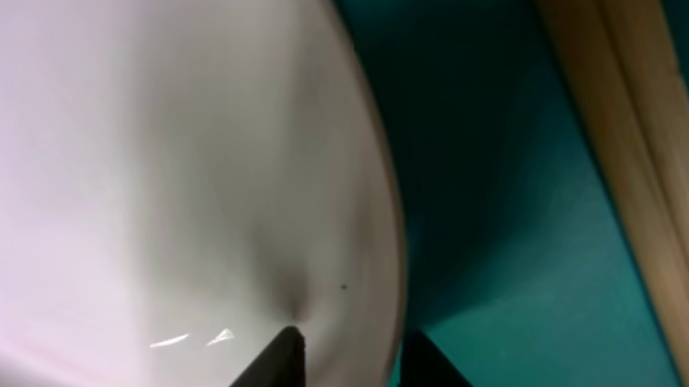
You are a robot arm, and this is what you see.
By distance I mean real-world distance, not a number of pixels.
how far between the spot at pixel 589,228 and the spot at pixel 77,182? About 12.4 centimeters apart.
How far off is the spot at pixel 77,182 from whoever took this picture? Roughly 11.1 centimeters.
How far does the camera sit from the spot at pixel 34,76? 10.1 centimeters.
